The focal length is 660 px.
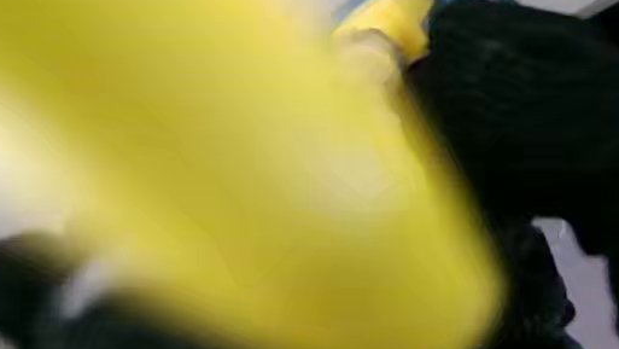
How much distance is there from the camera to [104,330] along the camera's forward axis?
78mm

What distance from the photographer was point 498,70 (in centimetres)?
8.1

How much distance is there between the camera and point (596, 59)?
0.07m

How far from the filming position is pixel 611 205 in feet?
0.22

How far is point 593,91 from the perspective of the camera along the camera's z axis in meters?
0.07

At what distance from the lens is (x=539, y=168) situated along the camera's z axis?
0.07 m

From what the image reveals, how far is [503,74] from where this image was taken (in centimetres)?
8.0

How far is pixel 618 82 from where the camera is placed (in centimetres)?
7.0
